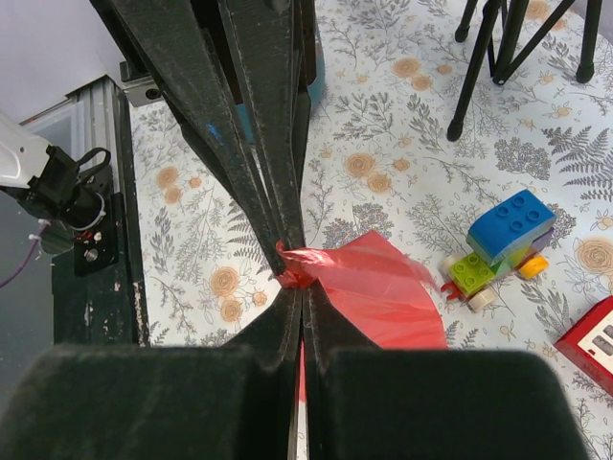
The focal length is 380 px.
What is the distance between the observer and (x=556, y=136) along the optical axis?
0.458 m

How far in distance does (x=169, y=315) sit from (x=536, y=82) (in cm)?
57.6

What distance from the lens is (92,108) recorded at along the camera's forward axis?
28.42 inches

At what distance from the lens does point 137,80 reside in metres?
0.146

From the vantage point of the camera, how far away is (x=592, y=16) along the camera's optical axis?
1.323ft

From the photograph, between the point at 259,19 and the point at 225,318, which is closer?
the point at 259,19

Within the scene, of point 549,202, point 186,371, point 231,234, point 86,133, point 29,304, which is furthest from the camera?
point 86,133

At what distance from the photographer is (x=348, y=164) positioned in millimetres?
516

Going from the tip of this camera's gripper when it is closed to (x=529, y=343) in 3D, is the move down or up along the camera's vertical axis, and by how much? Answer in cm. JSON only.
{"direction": "down", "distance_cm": 9.1}

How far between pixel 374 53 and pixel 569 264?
412 millimetres

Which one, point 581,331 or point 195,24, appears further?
point 581,331

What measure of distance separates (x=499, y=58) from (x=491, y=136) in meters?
0.097

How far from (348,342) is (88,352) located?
58mm

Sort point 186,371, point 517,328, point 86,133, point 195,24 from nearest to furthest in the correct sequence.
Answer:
point 186,371 → point 195,24 → point 517,328 → point 86,133

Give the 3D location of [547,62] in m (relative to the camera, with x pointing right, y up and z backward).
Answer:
(0.327, 0.233, -0.505)

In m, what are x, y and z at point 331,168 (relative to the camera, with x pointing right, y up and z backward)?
(0.035, 0.091, -0.521)

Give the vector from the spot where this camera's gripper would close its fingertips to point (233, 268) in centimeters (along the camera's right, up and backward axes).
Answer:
(-9.5, -2.6, -34.4)

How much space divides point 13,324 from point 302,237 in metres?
0.621

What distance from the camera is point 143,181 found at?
60.1 cm

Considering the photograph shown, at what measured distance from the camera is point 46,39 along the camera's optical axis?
2.140 ft

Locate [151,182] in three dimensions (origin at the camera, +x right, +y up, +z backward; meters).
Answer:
(-0.246, 0.082, -0.595)

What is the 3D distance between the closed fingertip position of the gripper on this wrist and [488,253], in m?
0.226

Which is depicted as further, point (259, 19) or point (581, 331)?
point (581, 331)

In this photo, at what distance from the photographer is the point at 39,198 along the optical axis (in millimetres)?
478

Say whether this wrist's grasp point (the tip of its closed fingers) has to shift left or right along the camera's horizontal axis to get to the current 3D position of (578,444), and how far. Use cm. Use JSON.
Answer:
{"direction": "right", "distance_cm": 2.3}

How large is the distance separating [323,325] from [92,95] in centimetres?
83.1

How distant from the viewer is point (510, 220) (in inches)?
11.94
